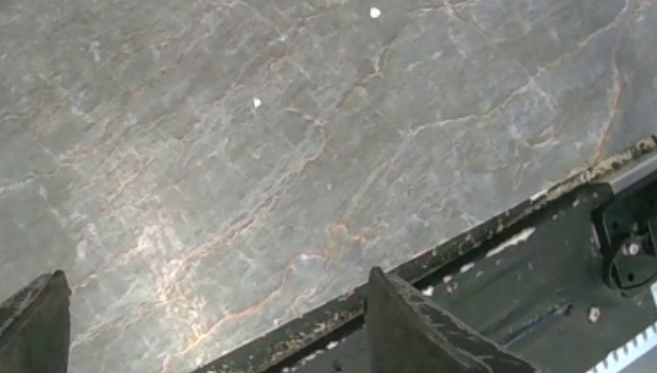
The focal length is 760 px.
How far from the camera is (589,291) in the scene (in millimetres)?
557

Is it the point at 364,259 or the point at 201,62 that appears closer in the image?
the point at 201,62

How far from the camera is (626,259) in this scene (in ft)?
1.852

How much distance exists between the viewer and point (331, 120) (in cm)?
45.4

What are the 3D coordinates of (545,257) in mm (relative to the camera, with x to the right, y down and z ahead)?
(144, 48, 537)

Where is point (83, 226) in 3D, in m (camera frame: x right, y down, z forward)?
(-0.126, 0.020, 0.378)

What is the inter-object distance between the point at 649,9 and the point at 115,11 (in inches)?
15.89

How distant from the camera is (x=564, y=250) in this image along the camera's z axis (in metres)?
0.546

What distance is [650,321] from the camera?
589mm

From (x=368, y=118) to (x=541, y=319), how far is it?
19.0 centimetres

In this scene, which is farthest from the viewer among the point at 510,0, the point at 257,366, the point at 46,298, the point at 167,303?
the point at 510,0

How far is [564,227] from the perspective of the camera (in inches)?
21.53

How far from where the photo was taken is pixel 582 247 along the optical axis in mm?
555

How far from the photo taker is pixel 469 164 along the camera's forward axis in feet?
1.663

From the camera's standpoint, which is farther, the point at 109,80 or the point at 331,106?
the point at 331,106

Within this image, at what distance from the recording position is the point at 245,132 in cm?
42.5

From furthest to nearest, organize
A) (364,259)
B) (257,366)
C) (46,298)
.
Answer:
(364,259) > (257,366) > (46,298)

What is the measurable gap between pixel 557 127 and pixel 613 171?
0.064 m

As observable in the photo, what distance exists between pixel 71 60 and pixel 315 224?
0.166m

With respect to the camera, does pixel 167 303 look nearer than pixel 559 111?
Yes

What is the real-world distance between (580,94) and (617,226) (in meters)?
0.096

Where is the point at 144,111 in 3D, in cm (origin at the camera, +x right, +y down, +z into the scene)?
(-9.8, -4.0, 39.5)

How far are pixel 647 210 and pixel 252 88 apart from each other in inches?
12.39
